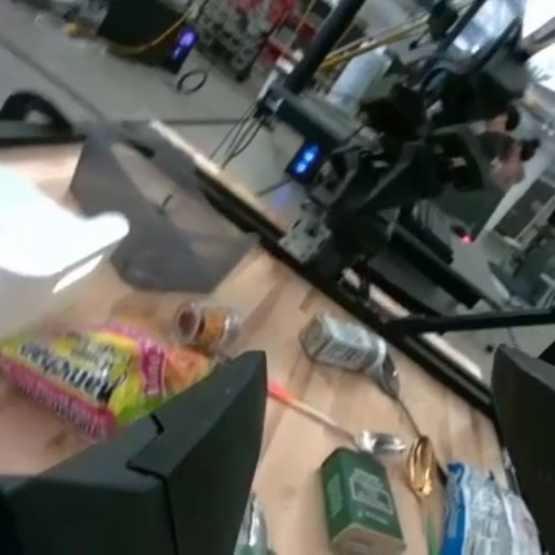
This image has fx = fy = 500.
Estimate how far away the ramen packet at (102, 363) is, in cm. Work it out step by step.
True span ~ 7.3 cm
Edges: (67, 418), (129, 323)
Span in pixels = sqrt((129 - 67)**2 + (418 - 323)**2) = 113 px
Distance from the camera = focal length * true span / span in pixels = 500 * 7.3 / 113 = 32.3 cm
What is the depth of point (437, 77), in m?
0.54
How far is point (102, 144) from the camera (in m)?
0.52
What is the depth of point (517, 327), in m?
0.81
